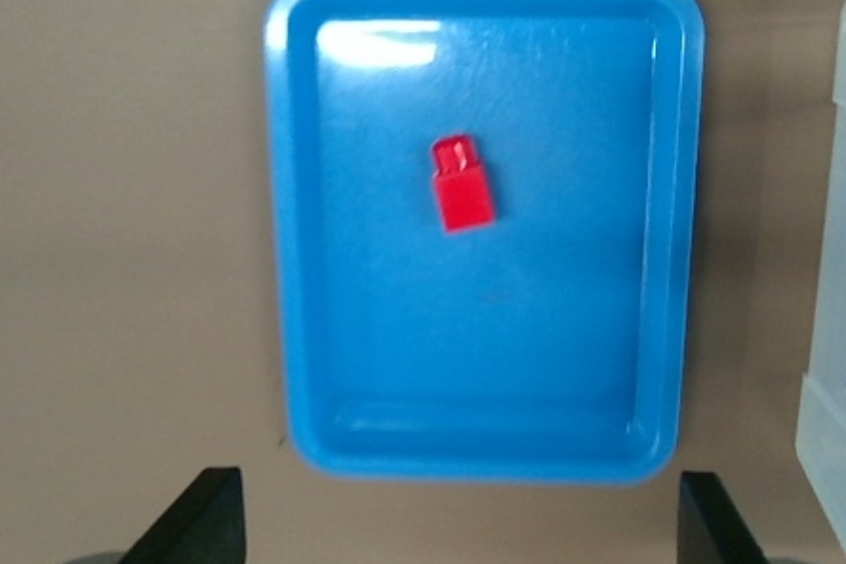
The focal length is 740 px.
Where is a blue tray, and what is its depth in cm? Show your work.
Location: (507, 349)
Endpoints: (277, 227), (690, 227)
Size in the image = 690 − 277 = 413 px
Physical size ≈ 26.4 cm
Depth = focal length × physical size ÷ size in the image = 740 × 26.4 ÷ 413 = 47.3 cm
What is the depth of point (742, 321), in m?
0.511
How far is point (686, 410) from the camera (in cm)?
52.8
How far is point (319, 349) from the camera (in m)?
0.508
